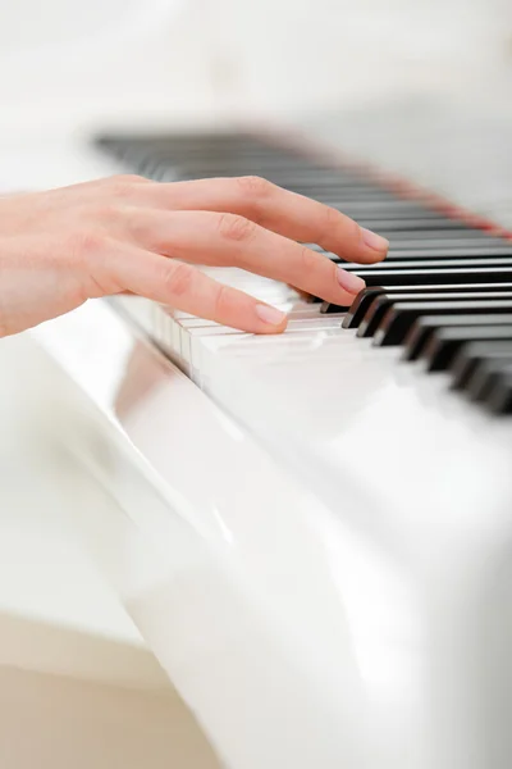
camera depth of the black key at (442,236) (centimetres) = 73.2
